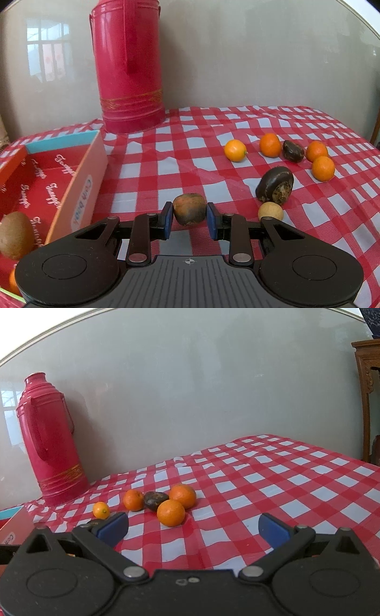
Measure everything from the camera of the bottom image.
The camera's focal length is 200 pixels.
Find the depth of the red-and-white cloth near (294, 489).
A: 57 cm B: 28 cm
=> B: 28 cm
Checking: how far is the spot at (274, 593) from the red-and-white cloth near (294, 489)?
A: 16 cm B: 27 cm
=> B: 27 cm
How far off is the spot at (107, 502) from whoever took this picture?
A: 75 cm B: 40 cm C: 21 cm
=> B: 40 cm
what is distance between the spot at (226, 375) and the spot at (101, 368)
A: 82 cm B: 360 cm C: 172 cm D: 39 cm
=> D: 39 cm
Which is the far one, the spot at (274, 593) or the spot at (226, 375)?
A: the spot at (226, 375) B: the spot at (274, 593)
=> A: the spot at (226, 375)
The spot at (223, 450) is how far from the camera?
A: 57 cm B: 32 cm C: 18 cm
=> A: 57 cm
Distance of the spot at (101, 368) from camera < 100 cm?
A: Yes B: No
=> A: Yes
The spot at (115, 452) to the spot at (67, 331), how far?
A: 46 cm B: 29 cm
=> A: 46 cm
